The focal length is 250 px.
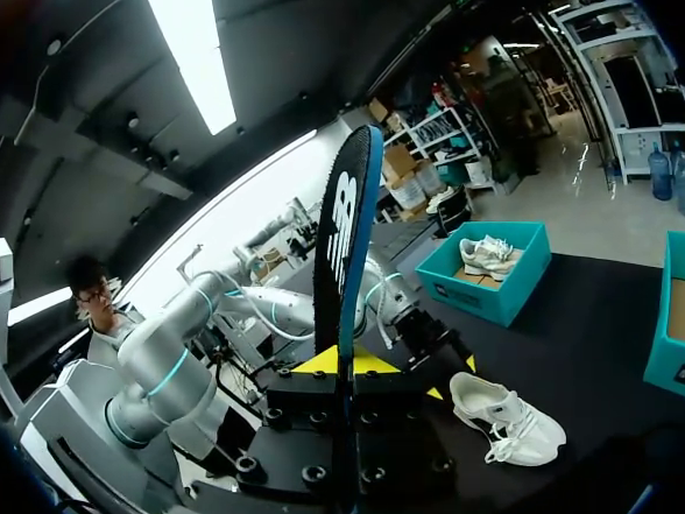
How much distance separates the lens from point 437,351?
0.42 meters

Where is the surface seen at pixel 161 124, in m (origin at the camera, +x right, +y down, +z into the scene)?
(-2.331, -1.695, 2.144)

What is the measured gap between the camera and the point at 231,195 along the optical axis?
14.128 feet

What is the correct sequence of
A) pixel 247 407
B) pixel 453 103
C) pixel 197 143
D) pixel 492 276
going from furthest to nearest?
pixel 197 143
pixel 453 103
pixel 247 407
pixel 492 276

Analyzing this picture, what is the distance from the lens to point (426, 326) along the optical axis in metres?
0.45

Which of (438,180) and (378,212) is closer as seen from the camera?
(438,180)

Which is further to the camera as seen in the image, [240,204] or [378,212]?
[240,204]

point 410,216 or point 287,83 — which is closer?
point 410,216

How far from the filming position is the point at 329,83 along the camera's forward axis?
428.3cm

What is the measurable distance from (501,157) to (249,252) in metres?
3.20

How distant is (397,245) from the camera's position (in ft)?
5.13

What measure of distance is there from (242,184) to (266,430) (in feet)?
16.06

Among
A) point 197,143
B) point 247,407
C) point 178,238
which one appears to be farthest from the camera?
point 178,238

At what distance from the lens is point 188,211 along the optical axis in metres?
4.04

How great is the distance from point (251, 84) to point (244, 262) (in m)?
3.06

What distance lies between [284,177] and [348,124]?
5.923 ft

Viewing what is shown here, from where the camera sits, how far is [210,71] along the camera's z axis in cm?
109.6

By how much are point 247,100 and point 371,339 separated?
4.06 m

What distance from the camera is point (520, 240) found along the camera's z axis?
646mm

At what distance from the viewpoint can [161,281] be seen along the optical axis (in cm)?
396.4

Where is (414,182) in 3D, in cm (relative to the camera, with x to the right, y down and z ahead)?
(86.9, -90.9, 279.7)

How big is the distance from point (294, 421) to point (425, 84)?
3638mm

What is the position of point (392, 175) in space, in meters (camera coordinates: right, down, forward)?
(0.597, -0.988, 2.810)
